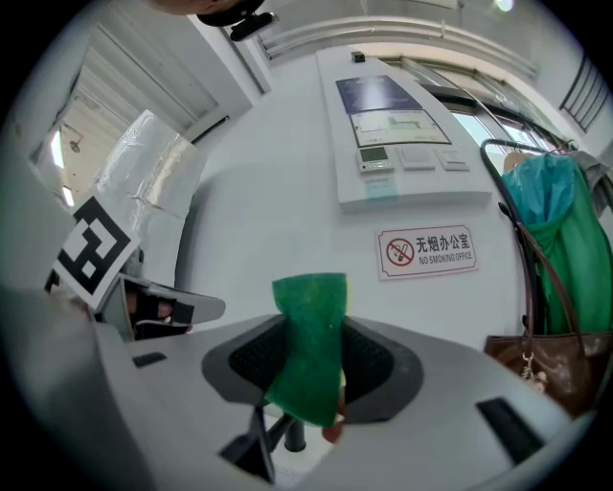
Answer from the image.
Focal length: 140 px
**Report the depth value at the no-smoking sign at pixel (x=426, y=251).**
Its depth is about 27.7 centimeters.

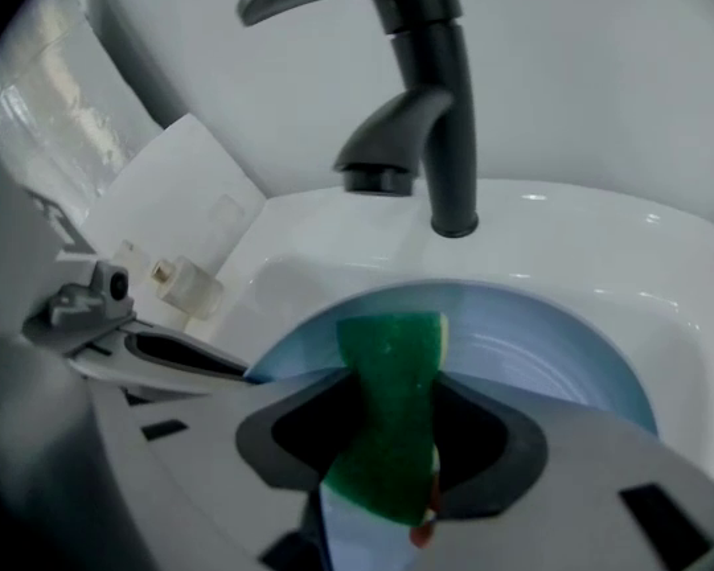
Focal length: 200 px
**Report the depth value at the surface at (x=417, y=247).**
Its depth is about 18.6 centimeters.

